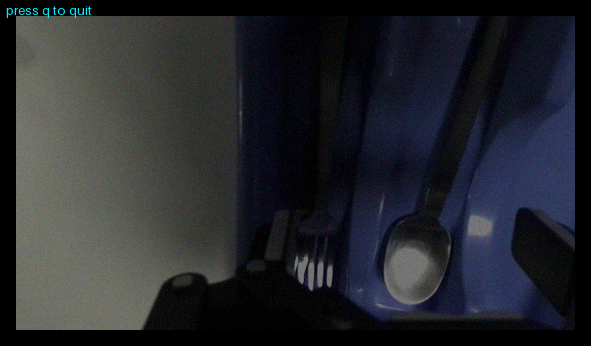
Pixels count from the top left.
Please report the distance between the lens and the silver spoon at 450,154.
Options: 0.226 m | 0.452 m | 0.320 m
0.226 m
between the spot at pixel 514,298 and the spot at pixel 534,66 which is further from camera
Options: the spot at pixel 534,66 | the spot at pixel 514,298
the spot at pixel 514,298
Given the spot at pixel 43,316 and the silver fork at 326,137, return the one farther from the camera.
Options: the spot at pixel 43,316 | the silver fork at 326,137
the spot at pixel 43,316
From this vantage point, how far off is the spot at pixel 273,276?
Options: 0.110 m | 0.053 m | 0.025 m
0.110 m
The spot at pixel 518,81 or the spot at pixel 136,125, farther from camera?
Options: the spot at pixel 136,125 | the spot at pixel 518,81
the spot at pixel 136,125
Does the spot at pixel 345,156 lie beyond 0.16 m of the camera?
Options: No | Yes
Yes
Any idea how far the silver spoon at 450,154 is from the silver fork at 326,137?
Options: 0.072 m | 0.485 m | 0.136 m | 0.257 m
0.072 m
